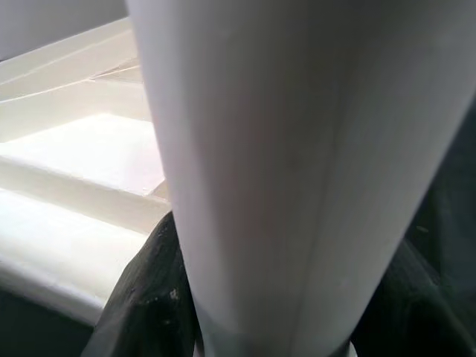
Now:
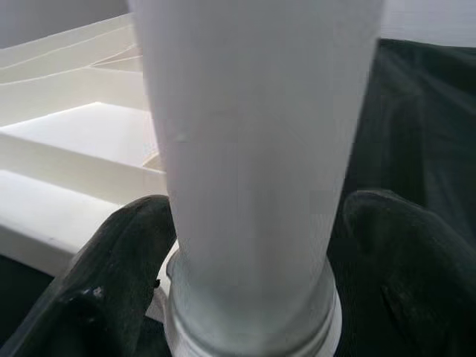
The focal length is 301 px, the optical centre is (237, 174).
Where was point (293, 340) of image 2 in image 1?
out of view
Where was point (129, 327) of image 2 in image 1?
on the gripper
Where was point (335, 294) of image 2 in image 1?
out of view
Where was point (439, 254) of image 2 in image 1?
on the gripper
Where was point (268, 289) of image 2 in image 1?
out of view
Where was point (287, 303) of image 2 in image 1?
out of view
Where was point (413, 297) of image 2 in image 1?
on the gripper
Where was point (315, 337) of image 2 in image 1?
out of view
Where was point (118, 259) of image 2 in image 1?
on the gripper
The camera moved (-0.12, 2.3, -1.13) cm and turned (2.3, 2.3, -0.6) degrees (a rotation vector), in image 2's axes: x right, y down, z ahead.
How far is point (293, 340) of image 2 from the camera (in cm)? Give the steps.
Match in image 1: out of view, so can't triangulate
Depth by eye ≈ 7.2 cm
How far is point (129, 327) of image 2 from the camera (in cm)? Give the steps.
Match in image 1: it moves with the camera, so can't triangulate
Depth by eye ≈ 6.6 cm
